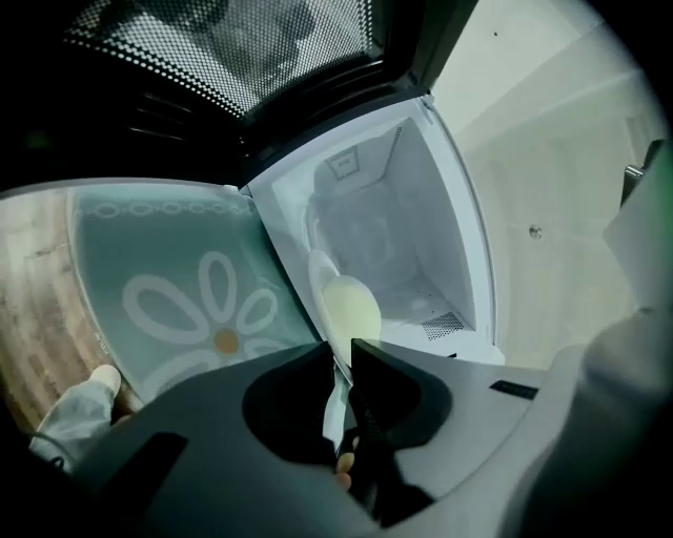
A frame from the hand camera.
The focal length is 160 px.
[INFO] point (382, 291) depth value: 41.6 cm
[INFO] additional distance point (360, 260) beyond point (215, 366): 33.6 cm
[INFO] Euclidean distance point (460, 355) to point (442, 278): 14.2 cm
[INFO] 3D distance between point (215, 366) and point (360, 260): 37.9 cm
